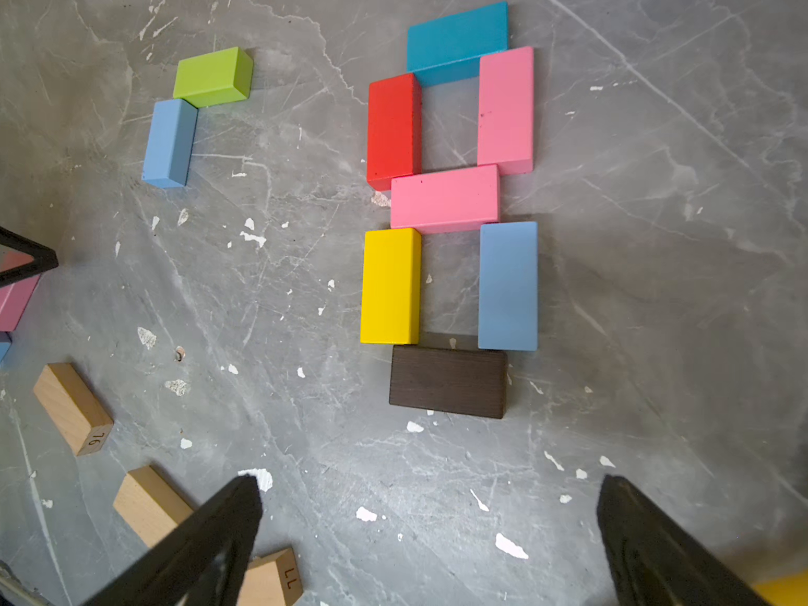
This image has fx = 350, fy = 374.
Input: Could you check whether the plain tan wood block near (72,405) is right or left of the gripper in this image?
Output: Left
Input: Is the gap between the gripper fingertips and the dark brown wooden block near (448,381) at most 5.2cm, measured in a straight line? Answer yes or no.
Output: No
